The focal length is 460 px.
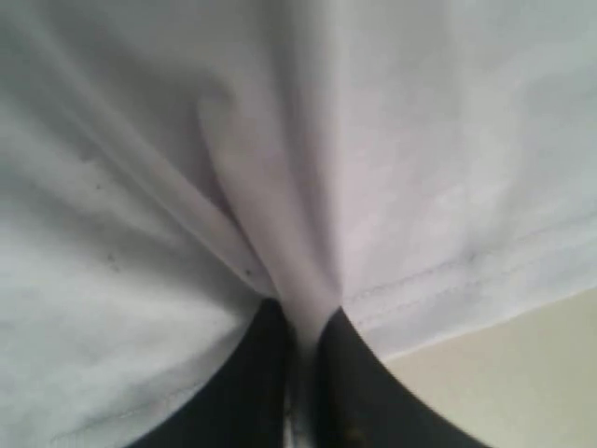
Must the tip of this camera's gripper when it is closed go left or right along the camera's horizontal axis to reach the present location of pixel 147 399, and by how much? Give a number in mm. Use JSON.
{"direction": "left", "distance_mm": 42}

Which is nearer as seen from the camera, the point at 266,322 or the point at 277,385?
the point at 277,385

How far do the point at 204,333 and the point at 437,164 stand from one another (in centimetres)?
7.6

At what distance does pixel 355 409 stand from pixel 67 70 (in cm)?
9.0

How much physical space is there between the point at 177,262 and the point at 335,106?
2.19 inches

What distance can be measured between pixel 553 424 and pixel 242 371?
112 millimetres

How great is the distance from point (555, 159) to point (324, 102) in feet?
0.219

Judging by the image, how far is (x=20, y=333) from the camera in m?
0.115

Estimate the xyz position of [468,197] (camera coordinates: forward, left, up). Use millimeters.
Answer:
(125, -47, 2)

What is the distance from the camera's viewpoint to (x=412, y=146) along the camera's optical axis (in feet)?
0.390

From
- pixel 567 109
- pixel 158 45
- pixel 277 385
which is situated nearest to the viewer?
pixel 277 385

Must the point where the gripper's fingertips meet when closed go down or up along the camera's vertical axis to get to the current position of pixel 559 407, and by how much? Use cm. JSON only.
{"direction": "down", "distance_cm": 2.7}

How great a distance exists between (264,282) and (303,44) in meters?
0.060

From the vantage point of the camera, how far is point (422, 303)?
13.1 cm

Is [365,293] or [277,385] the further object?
[365,293]

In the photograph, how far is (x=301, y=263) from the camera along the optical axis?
0.390 ft

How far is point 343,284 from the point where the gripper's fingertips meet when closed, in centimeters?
1.7

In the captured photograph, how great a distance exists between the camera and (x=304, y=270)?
11.9cm

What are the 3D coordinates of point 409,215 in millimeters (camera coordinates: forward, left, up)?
(124, -30, -3)

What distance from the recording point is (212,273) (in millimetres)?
120

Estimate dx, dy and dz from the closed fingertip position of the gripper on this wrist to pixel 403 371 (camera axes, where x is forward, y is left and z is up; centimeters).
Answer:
(1.4, -2.9, -1.5)

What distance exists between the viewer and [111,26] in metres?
0.099

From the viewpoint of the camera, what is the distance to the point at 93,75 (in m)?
0.102

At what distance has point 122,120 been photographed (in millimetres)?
106

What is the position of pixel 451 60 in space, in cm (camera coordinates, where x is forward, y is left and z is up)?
(11.4, -3.8, 3.6)

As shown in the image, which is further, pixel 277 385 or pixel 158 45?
pixel 158 45

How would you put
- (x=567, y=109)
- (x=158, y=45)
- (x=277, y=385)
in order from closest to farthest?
1. (x=277, y=385)
2. (x=158, y=45)
3. (x=567, y=109)
